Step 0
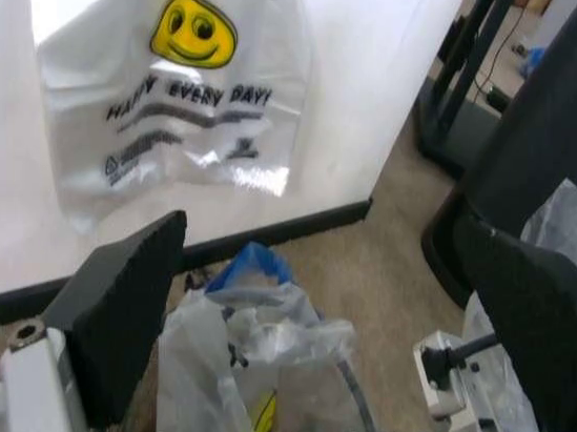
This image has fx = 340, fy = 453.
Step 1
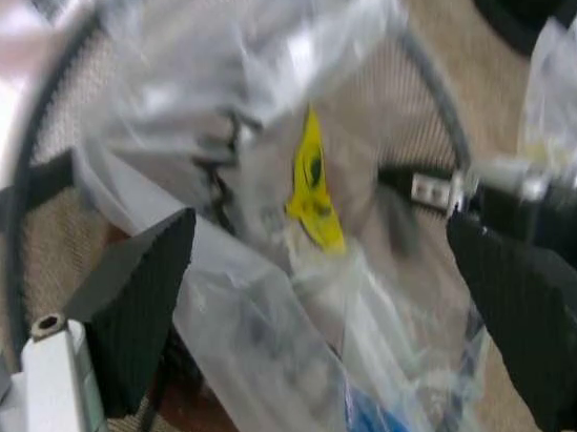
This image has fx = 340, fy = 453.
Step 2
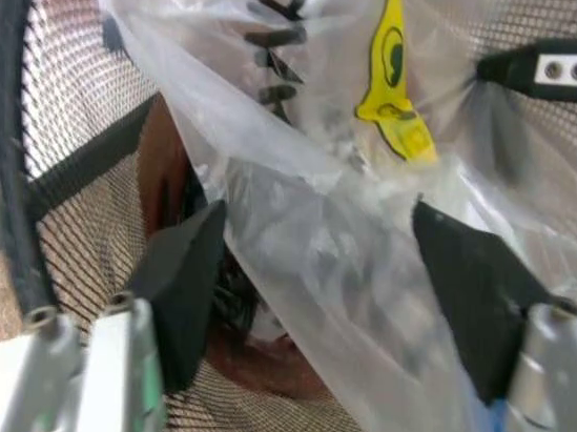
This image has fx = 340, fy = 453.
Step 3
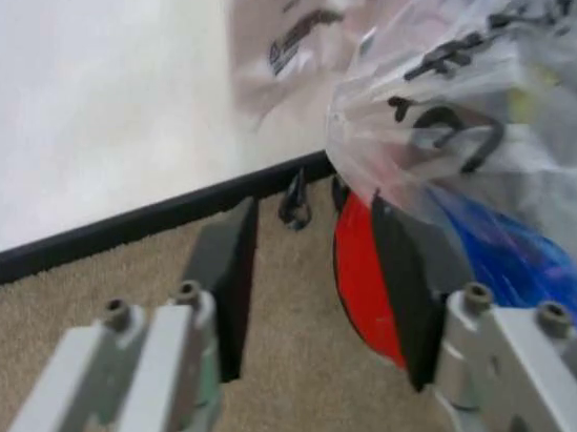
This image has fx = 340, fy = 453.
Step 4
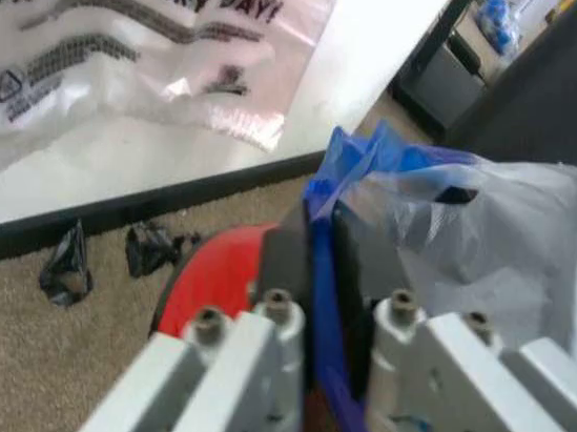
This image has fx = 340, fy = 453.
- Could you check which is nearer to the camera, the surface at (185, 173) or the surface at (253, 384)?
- the surface at (253, 384)
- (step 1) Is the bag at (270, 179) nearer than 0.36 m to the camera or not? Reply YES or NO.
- YES
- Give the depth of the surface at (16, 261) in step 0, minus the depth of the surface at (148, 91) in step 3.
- 0.061 m
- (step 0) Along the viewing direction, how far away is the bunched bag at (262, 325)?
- 0.334 m
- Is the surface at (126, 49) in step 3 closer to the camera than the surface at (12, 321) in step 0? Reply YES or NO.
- YES
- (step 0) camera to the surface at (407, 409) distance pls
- 0.632 m
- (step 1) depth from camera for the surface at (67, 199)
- 0.494 m
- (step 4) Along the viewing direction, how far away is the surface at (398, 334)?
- 0.083 m
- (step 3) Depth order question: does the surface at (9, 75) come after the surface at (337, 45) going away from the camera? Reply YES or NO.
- NO
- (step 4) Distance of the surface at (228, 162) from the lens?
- 0.532 m
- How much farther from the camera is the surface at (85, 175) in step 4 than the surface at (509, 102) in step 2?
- 0.180 m
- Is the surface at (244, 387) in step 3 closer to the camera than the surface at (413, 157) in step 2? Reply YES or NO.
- NO
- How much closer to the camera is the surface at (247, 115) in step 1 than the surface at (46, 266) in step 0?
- 0.287 m
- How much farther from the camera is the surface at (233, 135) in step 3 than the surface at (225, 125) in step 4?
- 0.107 m
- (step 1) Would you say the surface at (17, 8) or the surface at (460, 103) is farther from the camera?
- the surface at (460, 103)
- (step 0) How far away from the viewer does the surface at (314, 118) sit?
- 0.588 m
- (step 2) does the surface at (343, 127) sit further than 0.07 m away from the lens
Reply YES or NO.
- YES
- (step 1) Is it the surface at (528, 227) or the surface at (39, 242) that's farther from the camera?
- the surface at (39, 242)
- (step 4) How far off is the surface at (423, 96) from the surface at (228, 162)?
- 0.766 m
